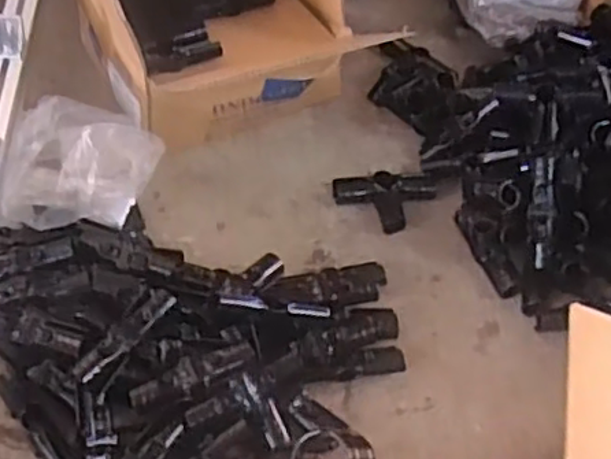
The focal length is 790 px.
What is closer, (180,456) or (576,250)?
(180,456)

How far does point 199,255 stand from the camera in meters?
0.986

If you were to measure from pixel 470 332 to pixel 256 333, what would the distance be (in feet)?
0.875

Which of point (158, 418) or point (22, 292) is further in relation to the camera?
point (22, 292)

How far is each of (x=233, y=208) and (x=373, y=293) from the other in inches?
9.28

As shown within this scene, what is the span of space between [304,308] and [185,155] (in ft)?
1.063

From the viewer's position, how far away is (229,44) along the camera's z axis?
111.8 cm

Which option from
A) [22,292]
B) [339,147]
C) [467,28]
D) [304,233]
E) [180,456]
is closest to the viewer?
[180,456]

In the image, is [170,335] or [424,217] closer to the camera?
[170,335]

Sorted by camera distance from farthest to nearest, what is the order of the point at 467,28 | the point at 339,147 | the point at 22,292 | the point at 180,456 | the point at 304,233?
the point at 467,28, the point at 339,147, the point at 304,233, the point at 22,292, the point at 180,456

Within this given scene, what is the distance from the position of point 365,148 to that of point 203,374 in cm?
47.3

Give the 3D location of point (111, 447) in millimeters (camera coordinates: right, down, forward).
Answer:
(-191, 214, 786)

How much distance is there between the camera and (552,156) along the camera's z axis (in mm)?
1003

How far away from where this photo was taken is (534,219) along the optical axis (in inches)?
38.46

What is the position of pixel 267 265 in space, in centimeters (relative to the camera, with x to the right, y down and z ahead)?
(-4.4, 4.1, 92.8)

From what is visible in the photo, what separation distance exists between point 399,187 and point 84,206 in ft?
1.364

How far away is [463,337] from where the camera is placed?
95.6cm

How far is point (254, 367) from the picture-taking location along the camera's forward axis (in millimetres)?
823

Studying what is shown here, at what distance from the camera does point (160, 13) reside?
3.765 feet

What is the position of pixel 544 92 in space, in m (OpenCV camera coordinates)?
(0.317, -0.183, 1.074)

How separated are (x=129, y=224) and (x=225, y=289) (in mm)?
171

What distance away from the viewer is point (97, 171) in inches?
36.32

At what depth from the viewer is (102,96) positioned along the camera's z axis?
1.199 m
